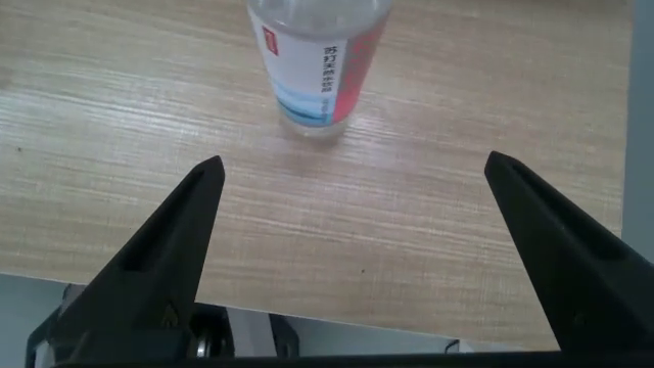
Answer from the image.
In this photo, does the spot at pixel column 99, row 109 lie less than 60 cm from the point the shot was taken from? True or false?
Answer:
true
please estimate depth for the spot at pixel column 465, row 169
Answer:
It's 27.5 cm away.
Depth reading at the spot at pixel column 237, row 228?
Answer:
Estimated at 26.2 cm.
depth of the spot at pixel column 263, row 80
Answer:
The camera is 27.7 cm from the spot at pixel column 263, row 80.
